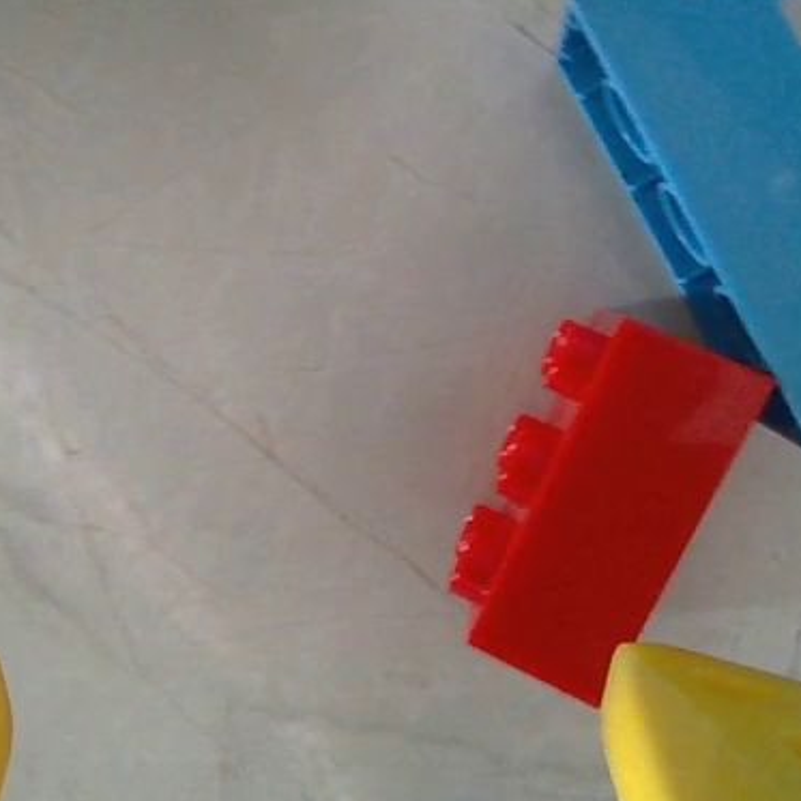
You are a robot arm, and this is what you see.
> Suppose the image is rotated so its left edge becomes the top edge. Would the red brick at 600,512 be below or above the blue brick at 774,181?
above
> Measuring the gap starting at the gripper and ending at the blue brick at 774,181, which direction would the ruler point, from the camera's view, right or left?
right
